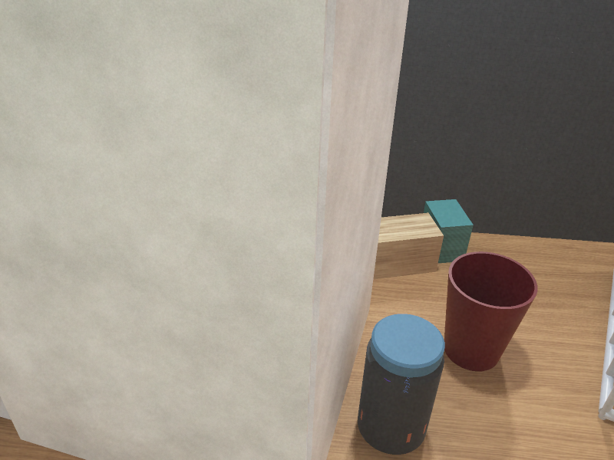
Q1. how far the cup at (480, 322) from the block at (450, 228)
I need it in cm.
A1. 18.8 cm

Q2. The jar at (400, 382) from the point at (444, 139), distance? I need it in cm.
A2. 70.1 cm

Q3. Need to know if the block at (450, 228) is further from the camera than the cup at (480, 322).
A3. Yes

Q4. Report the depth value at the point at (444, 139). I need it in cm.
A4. 105.9 cm

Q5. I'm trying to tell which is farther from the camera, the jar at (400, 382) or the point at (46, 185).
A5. The jar at (400, 382)

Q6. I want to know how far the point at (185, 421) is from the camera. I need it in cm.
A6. 41.8 cm

